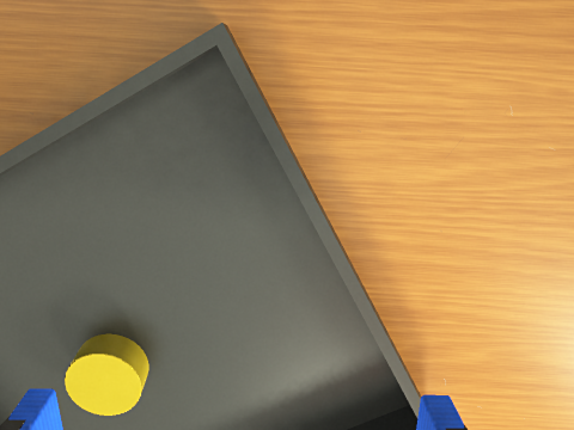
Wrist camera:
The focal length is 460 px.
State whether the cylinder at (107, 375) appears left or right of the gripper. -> left
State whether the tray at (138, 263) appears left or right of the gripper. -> left
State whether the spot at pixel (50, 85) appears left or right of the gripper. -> left
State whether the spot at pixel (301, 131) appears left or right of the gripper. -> right
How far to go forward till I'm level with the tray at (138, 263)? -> around 6.4 in
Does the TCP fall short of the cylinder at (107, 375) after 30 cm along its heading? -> no
